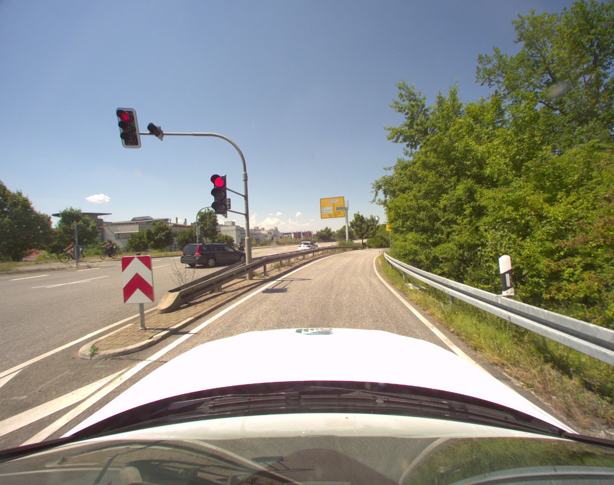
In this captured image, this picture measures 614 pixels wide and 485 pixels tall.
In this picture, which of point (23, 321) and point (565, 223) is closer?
point (23, 321)

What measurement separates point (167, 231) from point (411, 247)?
1820 inches

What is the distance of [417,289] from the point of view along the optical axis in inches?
282

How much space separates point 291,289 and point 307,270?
5.06 meters

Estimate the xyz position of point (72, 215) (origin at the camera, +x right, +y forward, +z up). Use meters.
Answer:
(-34.08, 32.78, 3.57)

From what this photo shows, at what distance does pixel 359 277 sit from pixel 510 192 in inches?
229

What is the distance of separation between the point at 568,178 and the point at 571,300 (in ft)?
9.79

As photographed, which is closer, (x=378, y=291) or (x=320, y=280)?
(x=378, y=291)

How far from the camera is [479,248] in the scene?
6.15m

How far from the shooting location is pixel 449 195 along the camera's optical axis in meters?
7.71

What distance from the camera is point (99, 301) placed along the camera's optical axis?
6092 mm

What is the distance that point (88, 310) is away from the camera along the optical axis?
17.1ft

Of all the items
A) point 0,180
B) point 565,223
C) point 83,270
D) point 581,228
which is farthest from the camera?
point 0,180

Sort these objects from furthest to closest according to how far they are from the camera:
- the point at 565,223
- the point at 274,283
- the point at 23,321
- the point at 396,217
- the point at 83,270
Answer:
the point at 83,270 > the point at 396,217 > the point at 274,283 > the point at 565,223 > the point at 23,321

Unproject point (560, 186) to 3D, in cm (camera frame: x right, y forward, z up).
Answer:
(615, 568, 133)

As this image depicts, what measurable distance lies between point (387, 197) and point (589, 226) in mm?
10990

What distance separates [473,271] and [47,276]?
18.2m

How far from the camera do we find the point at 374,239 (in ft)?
186

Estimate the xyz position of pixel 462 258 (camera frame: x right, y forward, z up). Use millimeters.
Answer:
(5178, 7866, -569)

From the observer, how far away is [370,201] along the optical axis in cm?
1366

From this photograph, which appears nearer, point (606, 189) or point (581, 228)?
point (581, 228)

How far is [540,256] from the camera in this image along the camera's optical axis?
4856 mm

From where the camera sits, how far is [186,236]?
56441mm
